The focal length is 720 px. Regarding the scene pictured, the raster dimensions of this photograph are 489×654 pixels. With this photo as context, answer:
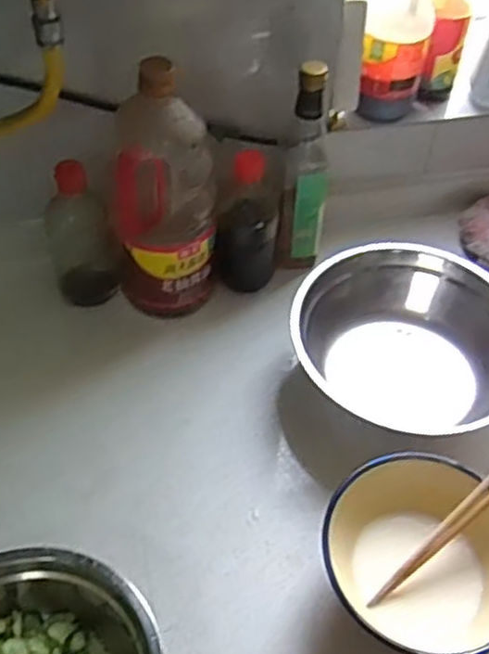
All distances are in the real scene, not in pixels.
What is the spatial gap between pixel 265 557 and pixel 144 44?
549mm

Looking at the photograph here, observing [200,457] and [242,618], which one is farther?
[200,457]

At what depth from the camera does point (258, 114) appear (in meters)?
0.816

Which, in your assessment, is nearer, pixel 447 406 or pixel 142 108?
pixel 142 108

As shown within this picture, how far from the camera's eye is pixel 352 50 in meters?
0.809

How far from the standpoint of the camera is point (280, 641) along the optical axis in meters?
0.619

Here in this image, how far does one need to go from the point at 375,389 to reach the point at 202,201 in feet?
0.961

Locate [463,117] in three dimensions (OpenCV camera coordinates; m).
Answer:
(0.299, -0.285, 0.962)

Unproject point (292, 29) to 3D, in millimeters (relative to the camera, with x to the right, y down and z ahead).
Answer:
(52, -320, 768)

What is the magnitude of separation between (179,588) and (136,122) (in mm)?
430

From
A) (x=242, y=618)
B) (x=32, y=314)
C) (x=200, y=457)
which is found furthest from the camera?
(x=32, y=314)

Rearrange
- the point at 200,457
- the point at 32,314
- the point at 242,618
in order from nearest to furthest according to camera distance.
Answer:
1. the point at 242,618
2. the point at 200,457
3. the point at 32,314

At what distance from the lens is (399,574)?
63.2 cm

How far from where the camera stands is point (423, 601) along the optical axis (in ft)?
2.030

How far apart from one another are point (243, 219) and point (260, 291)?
108 millimetres

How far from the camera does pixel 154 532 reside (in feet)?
2.218

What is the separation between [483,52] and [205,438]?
1.953ft

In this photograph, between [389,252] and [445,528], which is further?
[389,252]

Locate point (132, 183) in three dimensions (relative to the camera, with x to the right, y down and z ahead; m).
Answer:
(-0.110, -0.143, 0.718)

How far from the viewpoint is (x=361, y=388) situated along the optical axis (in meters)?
0.826

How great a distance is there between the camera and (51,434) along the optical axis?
30.71 inches

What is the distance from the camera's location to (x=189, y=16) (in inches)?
30.38

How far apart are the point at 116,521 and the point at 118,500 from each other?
0.087 feet
